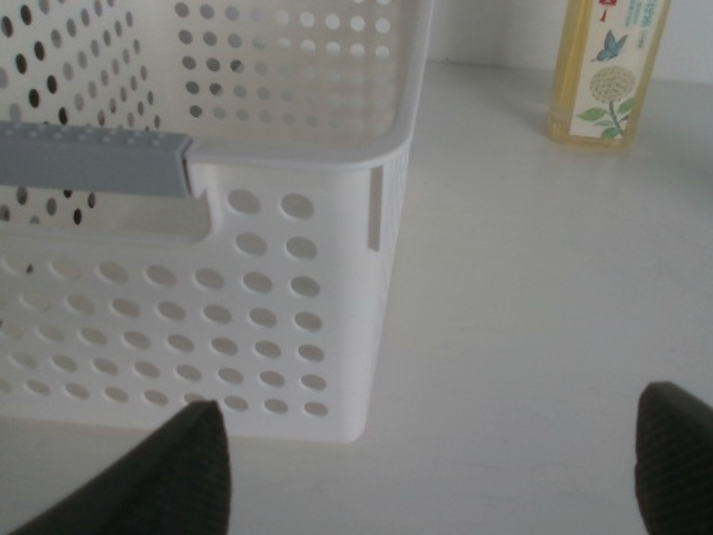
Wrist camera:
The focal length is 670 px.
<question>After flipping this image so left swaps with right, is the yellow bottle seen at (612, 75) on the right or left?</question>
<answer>left</answer>
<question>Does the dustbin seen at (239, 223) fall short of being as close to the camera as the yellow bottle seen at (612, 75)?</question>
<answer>no</answer>
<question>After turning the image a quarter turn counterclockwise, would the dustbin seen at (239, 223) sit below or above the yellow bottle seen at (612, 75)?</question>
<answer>below</answer>
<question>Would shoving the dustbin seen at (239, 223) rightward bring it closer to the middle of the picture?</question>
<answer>yes</answer>
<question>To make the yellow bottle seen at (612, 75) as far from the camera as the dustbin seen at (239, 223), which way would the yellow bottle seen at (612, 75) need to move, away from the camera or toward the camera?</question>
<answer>toward the camera</answer>
